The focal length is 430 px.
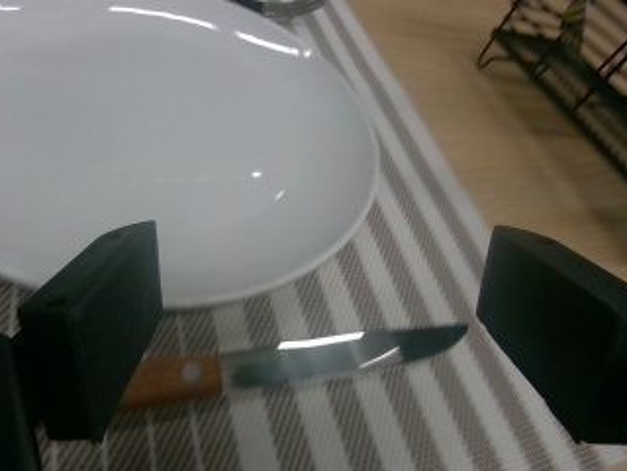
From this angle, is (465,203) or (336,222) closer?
(336,222)

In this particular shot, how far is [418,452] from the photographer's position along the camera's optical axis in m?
0.15

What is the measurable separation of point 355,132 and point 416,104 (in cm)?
8.8

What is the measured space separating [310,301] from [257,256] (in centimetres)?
2.8

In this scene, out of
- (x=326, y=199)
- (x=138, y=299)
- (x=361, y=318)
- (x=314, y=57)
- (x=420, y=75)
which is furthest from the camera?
(x=420, y=75)

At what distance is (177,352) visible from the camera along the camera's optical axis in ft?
0.45

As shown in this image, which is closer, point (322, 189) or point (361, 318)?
point (361, 318)

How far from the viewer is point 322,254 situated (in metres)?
0.16

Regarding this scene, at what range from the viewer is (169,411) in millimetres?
127

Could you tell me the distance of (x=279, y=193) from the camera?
19.4 centimetres

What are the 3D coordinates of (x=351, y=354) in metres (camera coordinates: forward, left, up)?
(0.157, -0.014, -0.043)

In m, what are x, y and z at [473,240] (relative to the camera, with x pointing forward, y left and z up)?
(0.220, -0.080, -0.002)

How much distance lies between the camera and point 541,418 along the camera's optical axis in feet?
0.56

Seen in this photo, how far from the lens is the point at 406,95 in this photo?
285 millimetres

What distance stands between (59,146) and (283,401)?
0.14m

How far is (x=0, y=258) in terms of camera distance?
119 mm

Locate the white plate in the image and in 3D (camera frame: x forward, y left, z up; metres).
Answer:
(112, 138), at (0.181, 0.089, 0.043)

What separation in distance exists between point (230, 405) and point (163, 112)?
0.14 m
